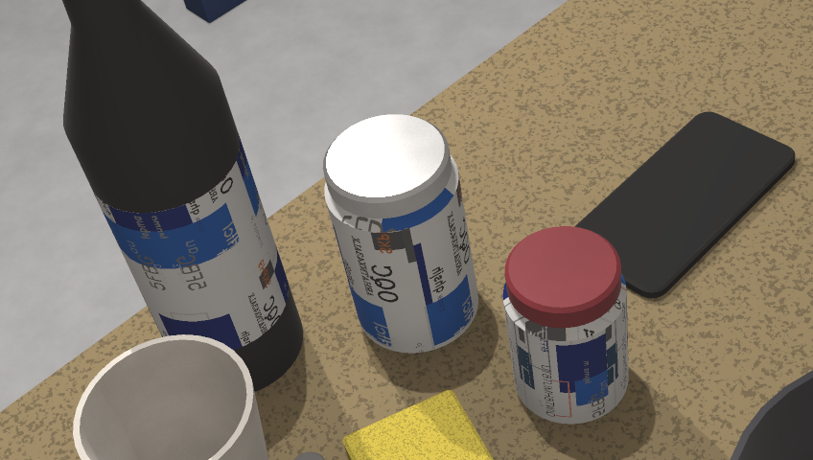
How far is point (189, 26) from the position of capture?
6.915ft

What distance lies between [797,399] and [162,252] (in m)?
0.302

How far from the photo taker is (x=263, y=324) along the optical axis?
2.116ft

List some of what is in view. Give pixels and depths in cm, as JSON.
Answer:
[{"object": "jar", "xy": [402, 232], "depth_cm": 59.8}]

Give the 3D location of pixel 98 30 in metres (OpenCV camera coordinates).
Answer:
(-0.132, -0.086, 0.516)

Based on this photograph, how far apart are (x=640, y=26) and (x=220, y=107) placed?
389 mm

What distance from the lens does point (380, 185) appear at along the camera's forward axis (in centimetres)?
59.2

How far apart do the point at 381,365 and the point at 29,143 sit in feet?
4.680

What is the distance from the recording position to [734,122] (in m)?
0.753

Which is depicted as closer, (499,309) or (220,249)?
(220,249)

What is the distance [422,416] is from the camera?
614 mm

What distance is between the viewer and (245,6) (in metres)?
2.124

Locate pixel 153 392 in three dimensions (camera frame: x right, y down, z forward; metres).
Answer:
(-0.121, 0.078, 0.577)

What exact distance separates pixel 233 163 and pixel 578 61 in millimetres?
330

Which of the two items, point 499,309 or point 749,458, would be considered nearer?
point 749,458

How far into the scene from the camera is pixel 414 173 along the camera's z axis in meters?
0.593

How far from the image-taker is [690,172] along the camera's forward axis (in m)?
0.729
